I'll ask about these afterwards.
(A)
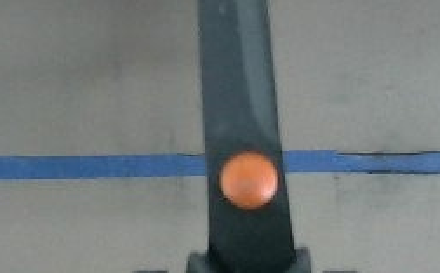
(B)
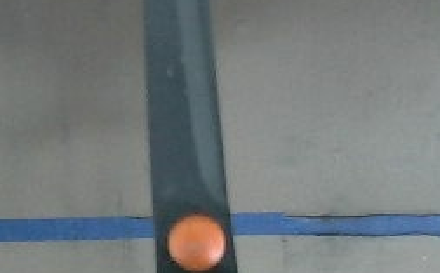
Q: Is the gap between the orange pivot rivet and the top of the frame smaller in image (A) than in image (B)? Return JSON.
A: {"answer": "yes"}
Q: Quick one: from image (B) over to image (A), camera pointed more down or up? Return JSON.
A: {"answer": "down"}
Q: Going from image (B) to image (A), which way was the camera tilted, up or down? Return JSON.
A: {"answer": "down"}
